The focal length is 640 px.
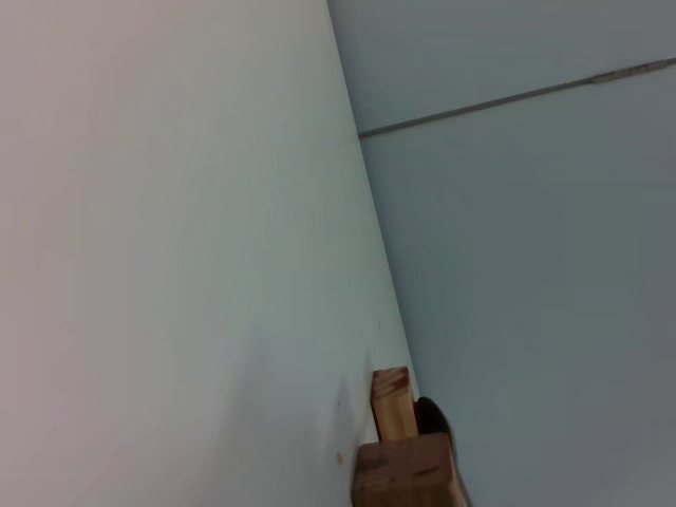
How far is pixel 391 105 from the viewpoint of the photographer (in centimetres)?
47.2

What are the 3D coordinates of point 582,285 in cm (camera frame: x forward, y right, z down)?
(49.0, 19.0, 2.2)

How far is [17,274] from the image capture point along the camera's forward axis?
2.48 inches

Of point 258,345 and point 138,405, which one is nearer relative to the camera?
point 138,405

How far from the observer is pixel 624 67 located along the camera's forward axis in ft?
1.465

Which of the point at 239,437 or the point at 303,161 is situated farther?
the point at 303,161

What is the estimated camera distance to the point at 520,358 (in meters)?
0.509

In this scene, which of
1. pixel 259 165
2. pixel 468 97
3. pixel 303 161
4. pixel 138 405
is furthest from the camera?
pixel 468 97

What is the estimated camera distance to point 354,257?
0.309 meters

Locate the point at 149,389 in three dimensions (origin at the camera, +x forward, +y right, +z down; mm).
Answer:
(83, -23, 17)

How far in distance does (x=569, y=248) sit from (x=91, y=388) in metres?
0.462

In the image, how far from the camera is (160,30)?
4.45 inches

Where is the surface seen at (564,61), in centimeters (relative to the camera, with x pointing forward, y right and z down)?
(45.0, 16.2, -13.5)

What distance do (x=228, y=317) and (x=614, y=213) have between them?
1.389 ft

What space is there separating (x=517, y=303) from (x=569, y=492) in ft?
0.560

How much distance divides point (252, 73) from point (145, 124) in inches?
3.31

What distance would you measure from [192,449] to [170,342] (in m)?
0.016

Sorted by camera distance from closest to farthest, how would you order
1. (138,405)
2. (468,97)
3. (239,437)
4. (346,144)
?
(138,405)
(239,437)
(346,144)
(468,97)

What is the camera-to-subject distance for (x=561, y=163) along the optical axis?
1.537 feet

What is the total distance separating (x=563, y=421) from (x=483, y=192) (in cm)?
19.6

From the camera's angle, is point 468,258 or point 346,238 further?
point 468,258

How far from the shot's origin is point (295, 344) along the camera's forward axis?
161 mm

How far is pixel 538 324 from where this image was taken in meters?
0.501
